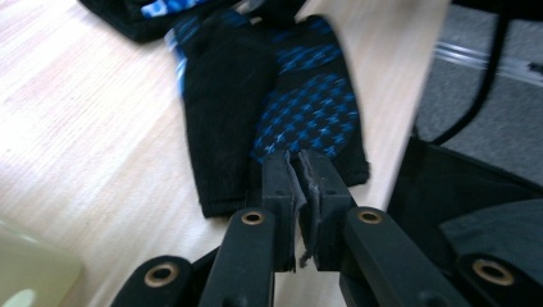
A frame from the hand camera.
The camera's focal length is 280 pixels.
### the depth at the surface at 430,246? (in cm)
20.2

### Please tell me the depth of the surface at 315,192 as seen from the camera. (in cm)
7.5

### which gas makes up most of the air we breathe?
nitrogen

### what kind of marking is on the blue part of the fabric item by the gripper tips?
It has a repeating pattern of small dark shapes on blue.

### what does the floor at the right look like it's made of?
grey carpet

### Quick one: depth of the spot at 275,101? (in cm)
12.6

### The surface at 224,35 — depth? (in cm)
14.0

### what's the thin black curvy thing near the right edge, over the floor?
It looks like a black cable.

